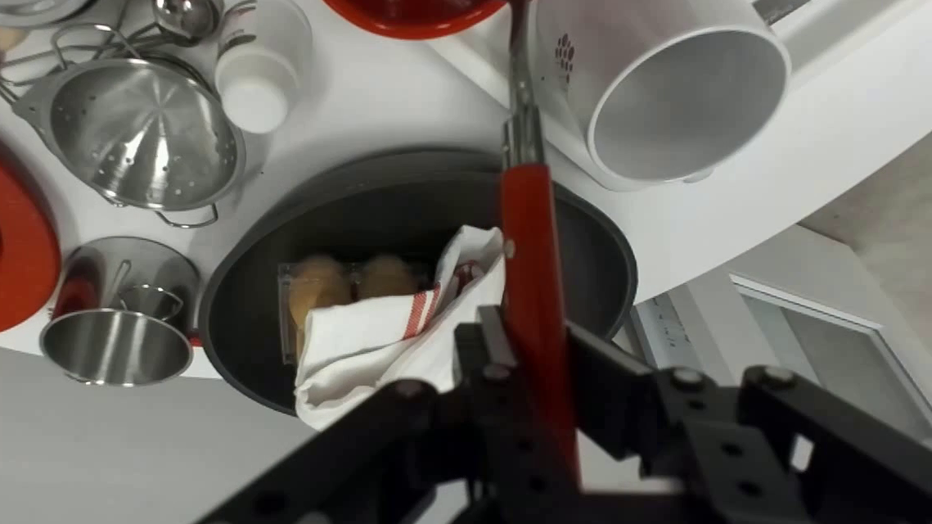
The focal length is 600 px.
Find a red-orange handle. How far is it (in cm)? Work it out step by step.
Pixel: (533, 300)
Edge pixels: (506, 325), (563, 319)
Apparent size = sqrt((563 - 506)^2 + (325 - 319)^2) = 57 px
Real size: about 1.4 cm
Depth = focal length * real size / apparent size = 600 * 1.4 / 57 = 14.7 cm
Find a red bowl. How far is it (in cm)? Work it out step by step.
Pixel: (406, 11)
Edge pixels: (336, 11), (495, 11)
Apparent size = 495 - 336 = 159 px
Real size: about 5.9 cm
Depth = focal length * real size / apparent size = 600 * 5.9 / 159 = 22.3 cm
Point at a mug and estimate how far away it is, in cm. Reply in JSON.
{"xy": [700, 95], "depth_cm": 28.3}
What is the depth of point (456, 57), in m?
0.29
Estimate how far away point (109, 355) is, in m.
0.43
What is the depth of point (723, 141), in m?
0.28
